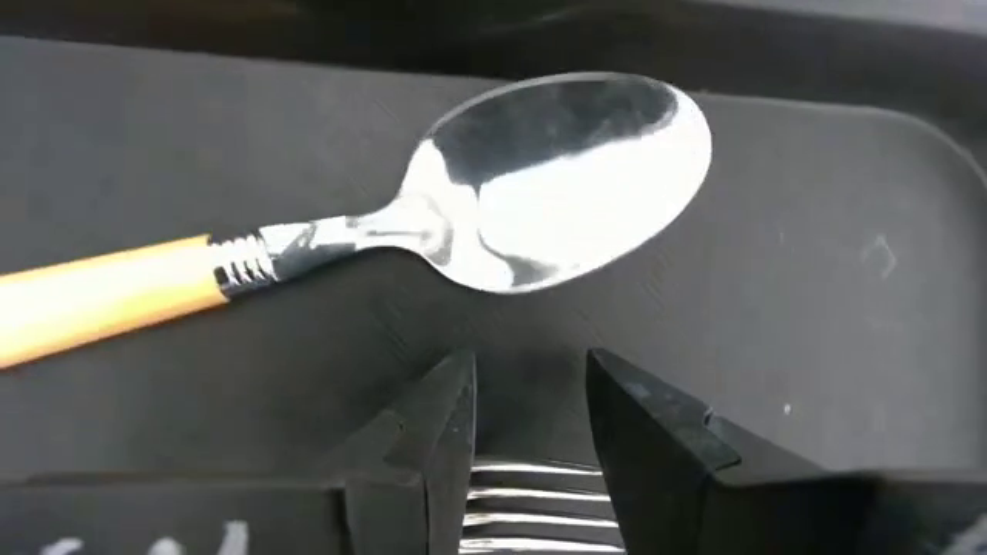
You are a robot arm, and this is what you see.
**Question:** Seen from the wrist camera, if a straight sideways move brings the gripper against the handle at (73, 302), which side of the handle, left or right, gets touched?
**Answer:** right

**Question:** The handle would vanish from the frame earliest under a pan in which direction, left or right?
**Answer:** right

